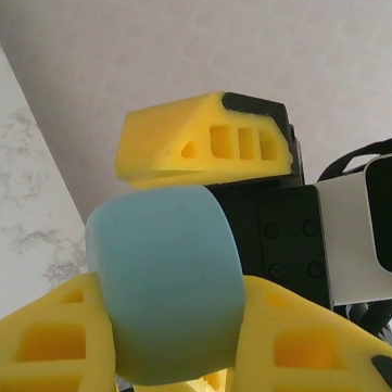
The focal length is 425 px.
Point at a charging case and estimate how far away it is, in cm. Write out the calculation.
Location: (167, 285)
Opposite edges: (104, 302), (240, 264)
Span in pixels = √((240 − 104)² + (302 − 264)²) = 141 px
Actual span ≈ 2.6 cm
Distance from the camera = focal length × actual span ÷ span in pixels = 425 × 2.6 ÷ 141 = 7.8 cm
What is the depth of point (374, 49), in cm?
60.0
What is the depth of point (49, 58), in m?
0.721
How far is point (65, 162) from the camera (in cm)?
76.0
